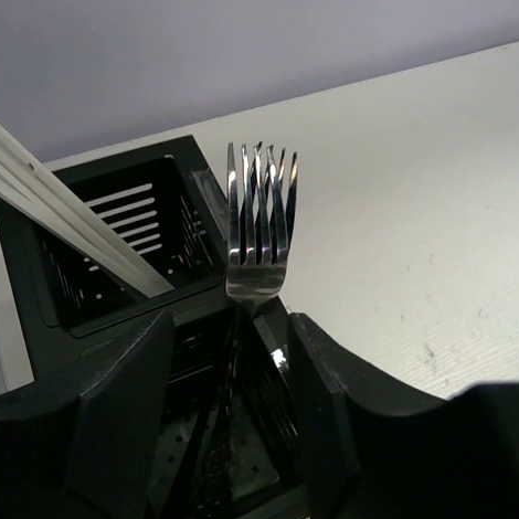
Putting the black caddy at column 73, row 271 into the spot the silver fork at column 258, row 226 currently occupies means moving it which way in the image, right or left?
Right.
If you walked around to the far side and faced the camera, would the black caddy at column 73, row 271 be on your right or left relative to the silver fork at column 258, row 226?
Right.
